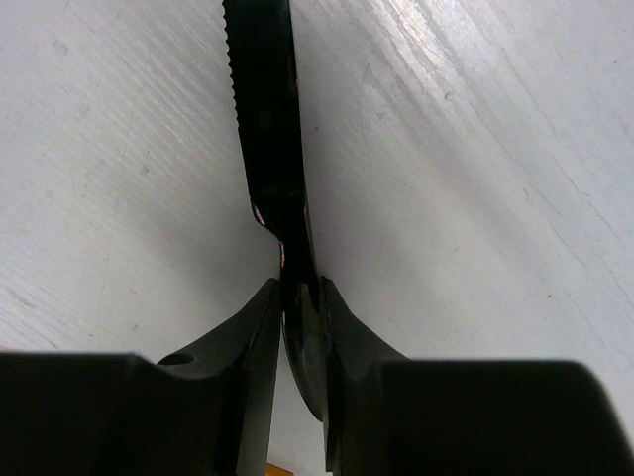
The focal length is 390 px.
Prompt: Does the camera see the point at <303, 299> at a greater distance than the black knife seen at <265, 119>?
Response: yes

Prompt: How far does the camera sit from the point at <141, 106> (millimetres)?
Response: 111 mm, roughly.

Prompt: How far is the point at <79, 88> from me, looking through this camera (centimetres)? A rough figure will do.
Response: The point at <79, 88> sits about 11 cm away.

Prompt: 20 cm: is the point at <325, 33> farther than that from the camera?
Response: no

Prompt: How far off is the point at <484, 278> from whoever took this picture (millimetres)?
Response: About 136 mm.

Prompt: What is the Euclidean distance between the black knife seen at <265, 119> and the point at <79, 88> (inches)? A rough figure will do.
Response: About 2 in apart.

